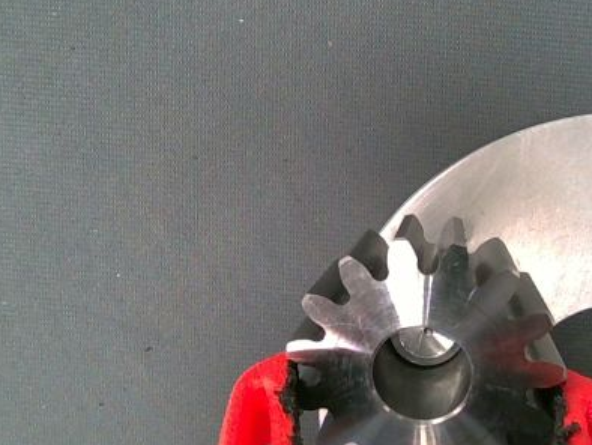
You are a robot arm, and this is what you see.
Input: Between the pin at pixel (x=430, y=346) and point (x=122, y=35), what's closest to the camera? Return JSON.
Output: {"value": "pin at pixel (x=430, y=346)"}
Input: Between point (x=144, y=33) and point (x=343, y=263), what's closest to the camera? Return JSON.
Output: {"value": "point (x=343, y=263)"}
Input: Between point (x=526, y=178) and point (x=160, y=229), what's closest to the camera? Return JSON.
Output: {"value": "point (x=526, y=178)"}
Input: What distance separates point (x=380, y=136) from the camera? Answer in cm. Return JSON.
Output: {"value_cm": 13.1}
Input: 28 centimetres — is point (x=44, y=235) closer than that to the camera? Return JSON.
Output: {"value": true}
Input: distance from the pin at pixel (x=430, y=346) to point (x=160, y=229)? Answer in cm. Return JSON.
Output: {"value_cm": 7.2}
